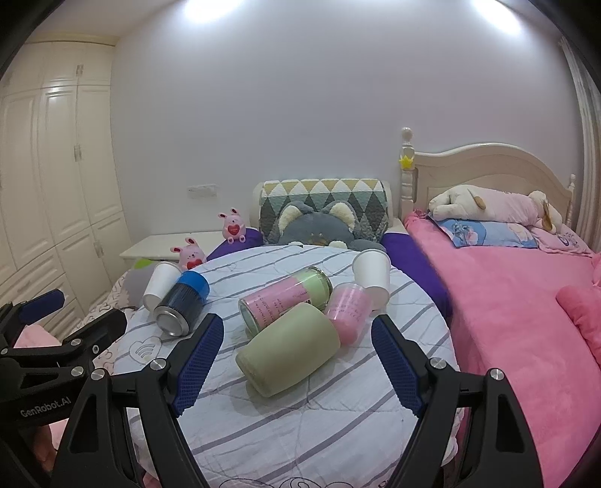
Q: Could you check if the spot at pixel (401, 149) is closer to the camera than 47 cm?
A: No
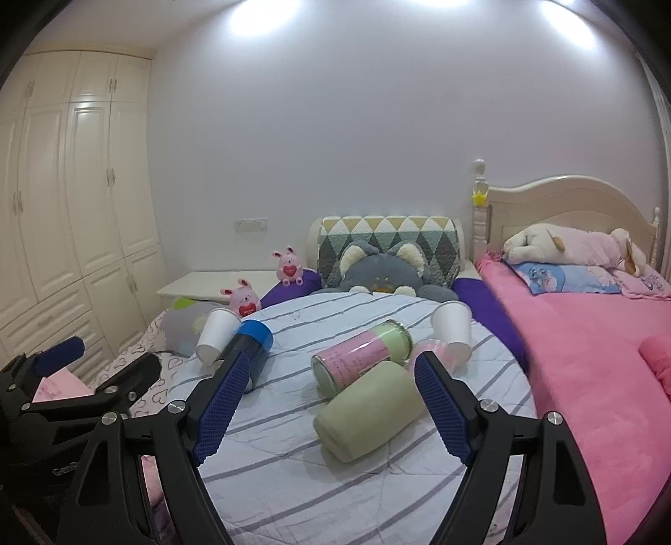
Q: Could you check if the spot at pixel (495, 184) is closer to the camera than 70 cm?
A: No
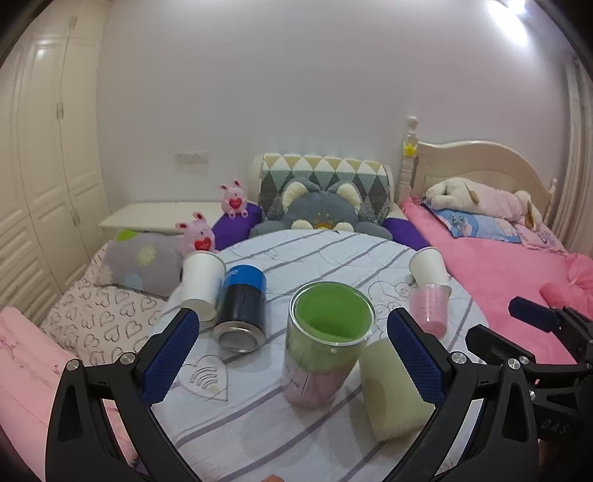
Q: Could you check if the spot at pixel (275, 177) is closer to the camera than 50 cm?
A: No
